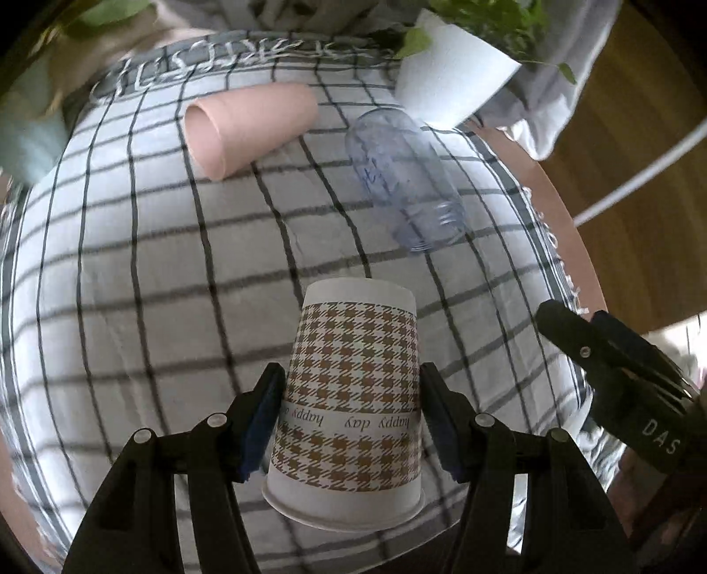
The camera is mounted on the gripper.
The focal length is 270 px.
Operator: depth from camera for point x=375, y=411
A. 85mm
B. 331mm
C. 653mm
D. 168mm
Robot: A
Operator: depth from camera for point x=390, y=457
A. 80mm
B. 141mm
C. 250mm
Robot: A
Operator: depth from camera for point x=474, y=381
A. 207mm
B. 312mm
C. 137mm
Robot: A
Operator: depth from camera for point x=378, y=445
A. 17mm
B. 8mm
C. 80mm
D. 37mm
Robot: C
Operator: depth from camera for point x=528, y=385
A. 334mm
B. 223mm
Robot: B
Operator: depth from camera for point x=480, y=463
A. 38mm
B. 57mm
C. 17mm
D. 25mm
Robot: B
